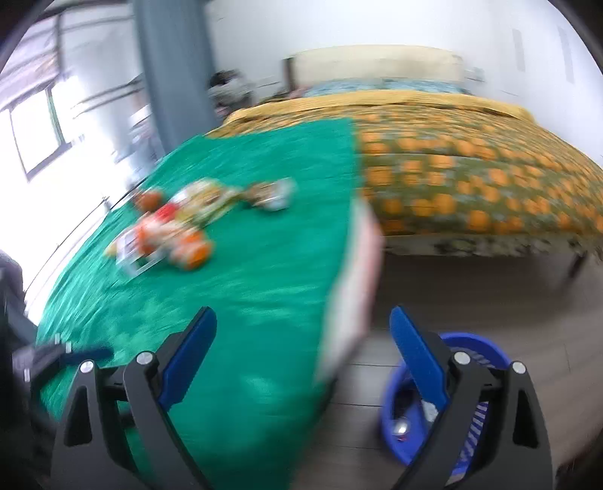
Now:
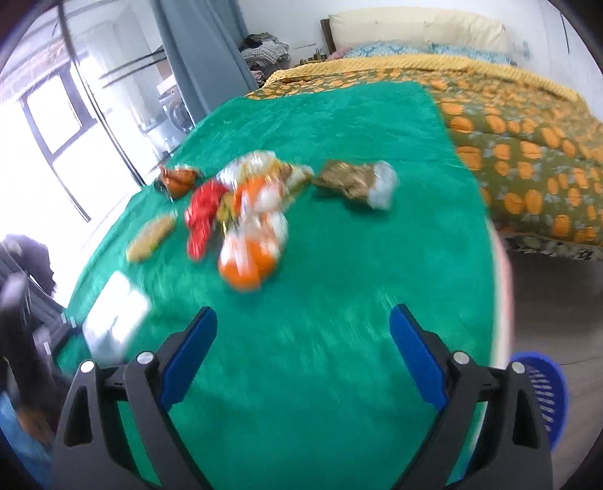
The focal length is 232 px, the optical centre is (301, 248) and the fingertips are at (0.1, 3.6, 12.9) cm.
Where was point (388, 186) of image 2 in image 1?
[286, 194]
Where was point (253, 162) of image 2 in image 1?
[200, 186]
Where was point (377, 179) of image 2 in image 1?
[278, 190]
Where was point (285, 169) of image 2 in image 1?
[222, 190]
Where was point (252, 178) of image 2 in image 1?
[197, 198]
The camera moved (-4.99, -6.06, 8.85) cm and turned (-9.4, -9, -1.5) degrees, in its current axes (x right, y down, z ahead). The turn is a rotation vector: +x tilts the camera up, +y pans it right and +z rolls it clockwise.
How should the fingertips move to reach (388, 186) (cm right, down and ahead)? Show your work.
Match in image 1: (286, 194)
Lens distortion: too large to triangulate
Estimated depth ≈ 18.0 cm
Right of the camera ≈ 7.3 cm
Down from the camera ≈ -5.2 cm
From the fingertips = (right, down, depth) - fingertips = (7.3, -5.2, 18.0) - (0.1, 3.6, 12.9) = (7.2, -8.8, 5.1) cm
Would closing now pinch that exact spot? no
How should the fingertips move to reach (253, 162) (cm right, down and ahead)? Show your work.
Match in image 1: (200, 186)
Lens distortion: too large to triangulate
Estimated depth ≈ 23.1 cm
Right of the camera ≈ -5.1 cm
Down from the camera ≈ -9.2 cm
From the fingertips = (right, down, depth) - fingertips = (-5.1, -9.2, 23.1) - (0.1, 3.6, 12.9) = (-5.2, -12.8, 10.2) cm
Would closing now pinch that exact spot? no
